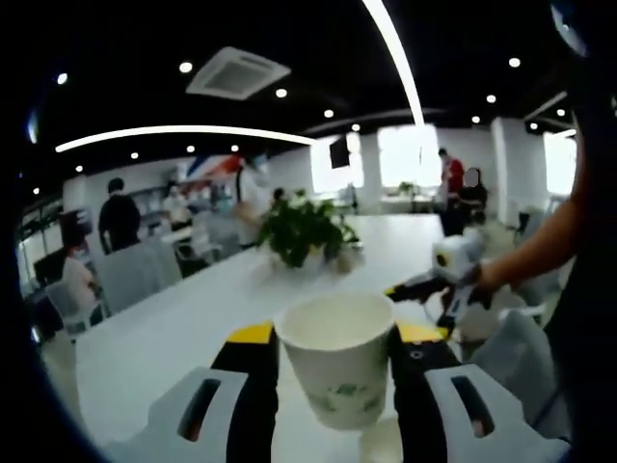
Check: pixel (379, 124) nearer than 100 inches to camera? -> no
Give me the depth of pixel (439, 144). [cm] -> 418.5 centimeters
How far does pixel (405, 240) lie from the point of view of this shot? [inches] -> 43.9 inches
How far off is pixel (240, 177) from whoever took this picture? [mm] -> 1381 millimeters
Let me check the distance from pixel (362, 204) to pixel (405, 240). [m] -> 4.578 meters
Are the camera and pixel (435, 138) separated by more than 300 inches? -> no
